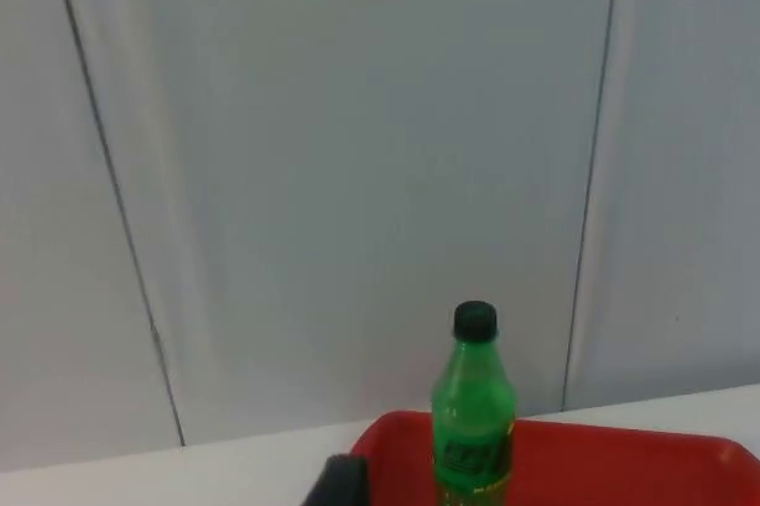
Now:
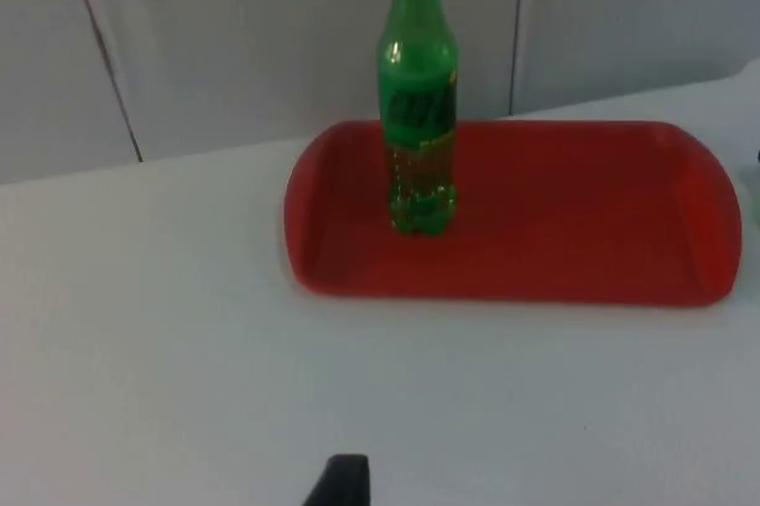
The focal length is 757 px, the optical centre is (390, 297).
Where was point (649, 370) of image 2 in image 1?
out of view
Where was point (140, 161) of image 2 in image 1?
[182, 445]
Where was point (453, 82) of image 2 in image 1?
[511, 433]
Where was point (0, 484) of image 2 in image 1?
out of view
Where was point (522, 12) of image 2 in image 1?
[579, 316]
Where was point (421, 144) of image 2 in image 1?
[475, 490]
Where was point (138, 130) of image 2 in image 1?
[184, 418]
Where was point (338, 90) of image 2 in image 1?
[389, 382]
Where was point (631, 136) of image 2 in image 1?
[696, 453]
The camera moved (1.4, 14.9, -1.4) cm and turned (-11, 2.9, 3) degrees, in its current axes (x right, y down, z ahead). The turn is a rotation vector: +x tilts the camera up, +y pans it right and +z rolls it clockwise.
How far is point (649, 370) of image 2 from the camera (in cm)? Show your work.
In image 1: out of view, so can't triangulate
Estimated depth ≈ 54.8 cm
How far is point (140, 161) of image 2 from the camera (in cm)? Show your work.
In image 1: (182, 445)
Lens distortion: small
Corrected for the turn = (182, 445) rotated by (11, -2.9, -3) degrees = (149, 311)
Shift in y = 311 - 161 = 150 px
Pixels from centre = 311 - 297 = 14 px
Depth = (focal length × move down - pixels from centre × move ahead) / shift = (757 × 14.9 - 14 × (-1.4)) / 150 = (11279.3 - (-19.6)) / 150 = 11298.9 / 150 = 75.3 cm
